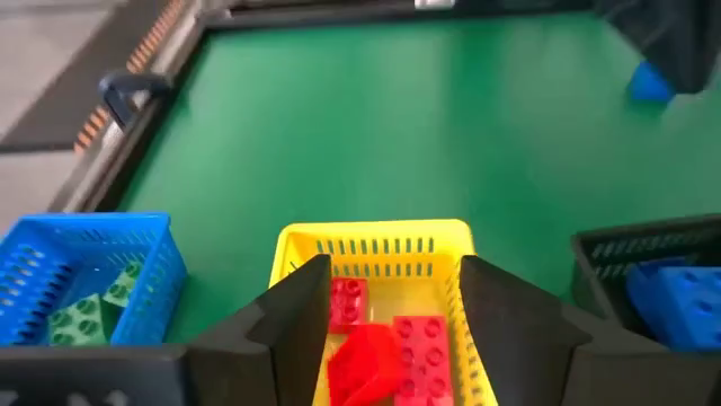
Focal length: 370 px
Prompt: Which side of the red block near <426, 387>, right or left from the camera's view, can a gripper come in from sideways with no risk of bumping the green block near <83, 321>?
Response: right

Prompt: Splitting the picture with one vertical line so the red block near <426, 387> and the green block near <83, 321> land on different sides, which side gets the red block near <426, 387>: left or right?
Response: right

